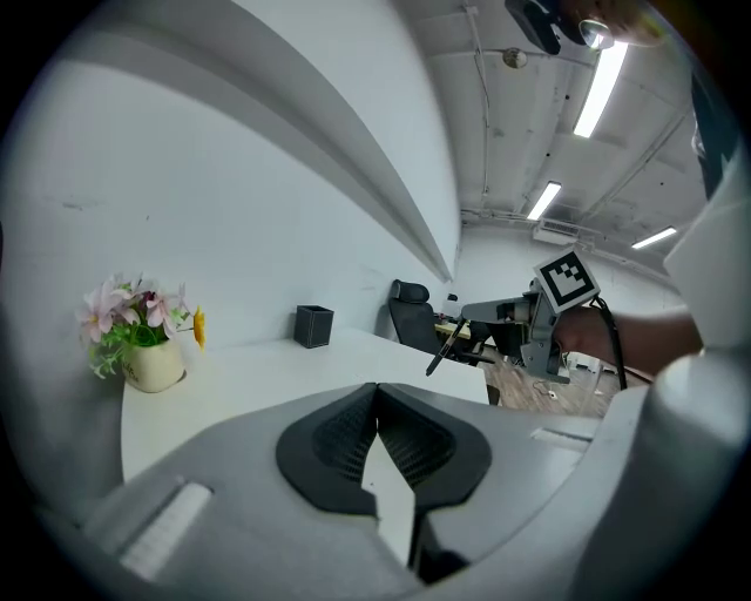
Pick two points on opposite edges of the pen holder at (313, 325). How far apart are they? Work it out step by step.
Real size ≈ 12.4 cm
Edges: (293, 324), (331, 329)
Size in pixels = √((331 − 293)² + (329 − 324)²) = 38 px
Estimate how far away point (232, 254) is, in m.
0.352
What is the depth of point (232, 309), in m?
0.376
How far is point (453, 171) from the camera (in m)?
2.288
